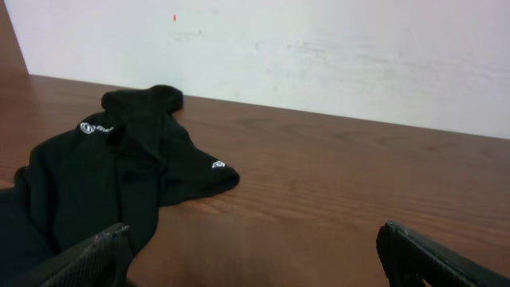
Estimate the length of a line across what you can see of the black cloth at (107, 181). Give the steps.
Actual span ~ 24.1 cm
Opposite edges: (37, 229), (185, 130)
Apparent span = sqrt((185 - 37)**2 + (229 - 130)**2) = 178 px
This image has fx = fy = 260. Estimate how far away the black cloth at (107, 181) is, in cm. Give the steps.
Distance from the camera = focal length * actual span / apparent span = 260 * 24.1 / 178 = 35.2 cm
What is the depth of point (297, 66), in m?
0.57
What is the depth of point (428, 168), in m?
0.47
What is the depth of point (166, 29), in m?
0.54
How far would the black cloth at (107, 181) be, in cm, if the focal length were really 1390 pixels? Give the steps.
Distance from the camera = focal length * actual span / apparent span = 1390 * 24.1 / 178 = 188.2 cm
